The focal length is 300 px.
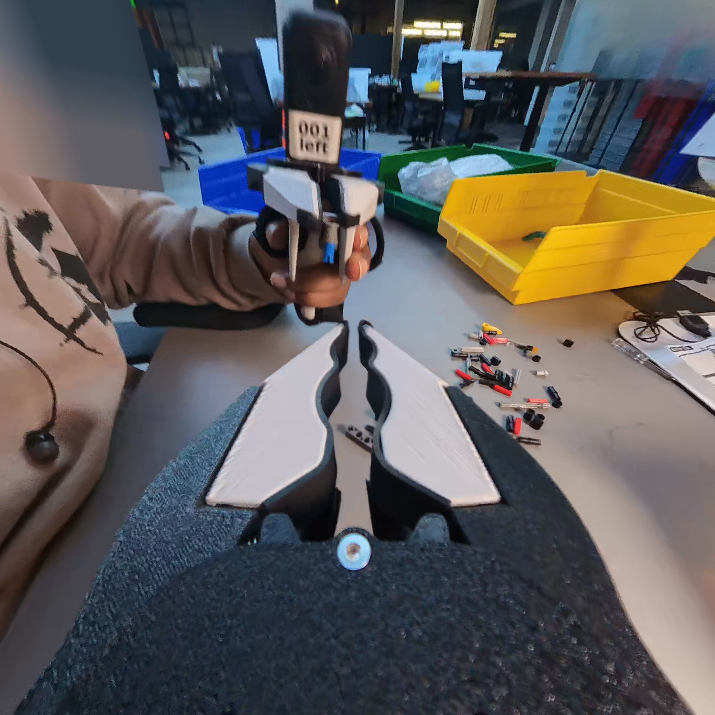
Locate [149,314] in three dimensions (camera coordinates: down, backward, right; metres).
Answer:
(-0.049, -0.347, -0.241)

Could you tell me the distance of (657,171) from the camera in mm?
3594

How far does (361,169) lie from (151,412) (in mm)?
510

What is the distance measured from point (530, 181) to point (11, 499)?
699 mm

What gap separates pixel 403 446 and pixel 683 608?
0.726 feet

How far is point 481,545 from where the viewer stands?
56 mm

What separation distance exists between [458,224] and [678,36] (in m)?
5.21

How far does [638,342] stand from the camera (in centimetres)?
32.4

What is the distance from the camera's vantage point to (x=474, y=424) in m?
0.08

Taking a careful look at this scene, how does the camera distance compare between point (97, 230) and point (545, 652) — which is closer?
point (545, 652)

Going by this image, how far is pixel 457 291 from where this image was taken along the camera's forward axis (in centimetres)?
41.2

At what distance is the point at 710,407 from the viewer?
0.26 meters

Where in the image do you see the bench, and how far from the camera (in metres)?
[406,278], 0.438 metres

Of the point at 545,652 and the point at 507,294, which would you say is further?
the point at 507,294

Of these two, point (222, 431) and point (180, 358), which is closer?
point (222, 431)

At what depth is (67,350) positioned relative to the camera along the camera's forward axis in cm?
20.8

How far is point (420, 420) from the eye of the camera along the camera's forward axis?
0.272ft

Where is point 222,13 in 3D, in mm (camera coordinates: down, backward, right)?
(-5382, -4694, -2107)
